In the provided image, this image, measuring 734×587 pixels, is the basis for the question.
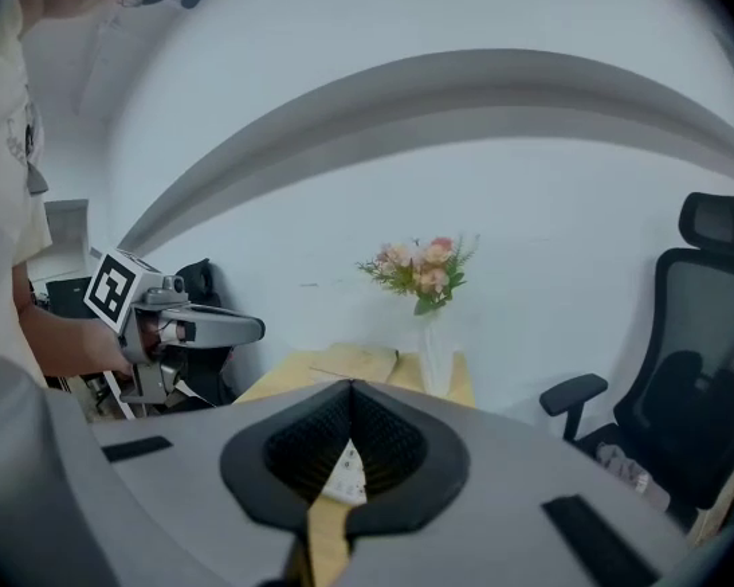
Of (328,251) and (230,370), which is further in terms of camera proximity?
(230,370)

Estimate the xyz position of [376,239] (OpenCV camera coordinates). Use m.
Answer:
(0.028, -0.153, 0.567)

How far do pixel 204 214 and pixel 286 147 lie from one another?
0.541 meters

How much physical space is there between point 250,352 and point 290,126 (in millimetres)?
933

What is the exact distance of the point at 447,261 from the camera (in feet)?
1.059

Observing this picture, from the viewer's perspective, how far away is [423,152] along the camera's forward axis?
47.0 centimetres

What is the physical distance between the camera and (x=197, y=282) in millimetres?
663

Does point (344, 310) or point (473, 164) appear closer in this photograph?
point (473, 164)

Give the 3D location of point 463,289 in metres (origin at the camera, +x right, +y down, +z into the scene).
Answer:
(0.265, -0.010, 0.529)

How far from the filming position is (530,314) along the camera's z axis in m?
0.489

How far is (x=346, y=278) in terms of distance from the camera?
0.622 metres

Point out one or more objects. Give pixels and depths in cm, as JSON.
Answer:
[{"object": "white telephone", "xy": [346, 473], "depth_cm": 29.8}]

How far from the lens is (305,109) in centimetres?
42.0

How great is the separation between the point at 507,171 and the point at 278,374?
900mm

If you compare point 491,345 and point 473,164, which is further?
point 491,345

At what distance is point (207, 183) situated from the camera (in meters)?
0.694

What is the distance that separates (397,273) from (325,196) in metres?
0.389

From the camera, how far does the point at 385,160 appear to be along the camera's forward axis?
50.3cm
